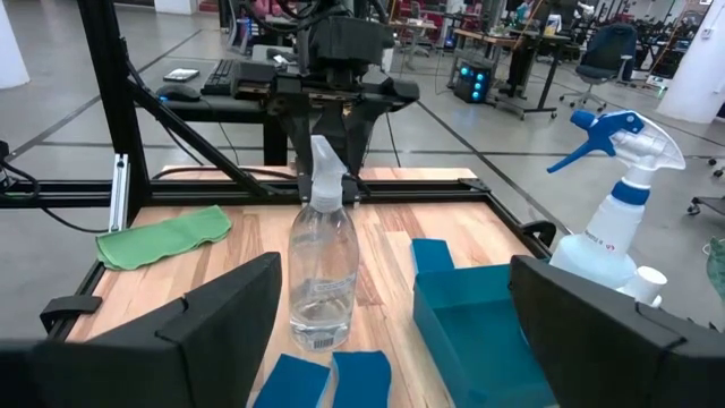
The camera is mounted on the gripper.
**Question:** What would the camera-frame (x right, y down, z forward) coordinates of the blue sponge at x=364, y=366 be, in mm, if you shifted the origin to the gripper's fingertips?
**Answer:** (-9, 177, 334)

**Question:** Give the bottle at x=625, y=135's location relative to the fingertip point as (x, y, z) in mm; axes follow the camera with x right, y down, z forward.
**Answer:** (260, -89, 267)

